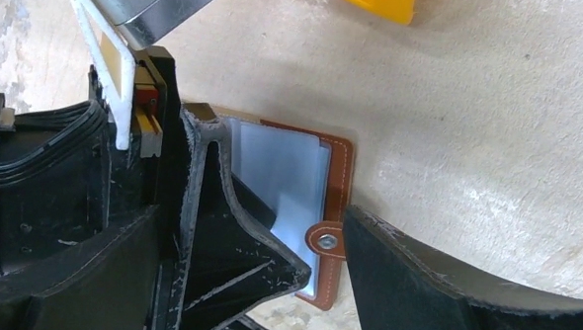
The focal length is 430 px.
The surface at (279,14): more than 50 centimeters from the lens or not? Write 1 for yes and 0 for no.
0
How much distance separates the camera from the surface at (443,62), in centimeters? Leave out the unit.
19.8
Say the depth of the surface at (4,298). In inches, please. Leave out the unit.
2.5
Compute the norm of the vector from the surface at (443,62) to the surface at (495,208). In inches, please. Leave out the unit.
2.8
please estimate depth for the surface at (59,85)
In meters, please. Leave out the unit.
0.346
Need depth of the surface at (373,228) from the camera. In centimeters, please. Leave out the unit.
11.9
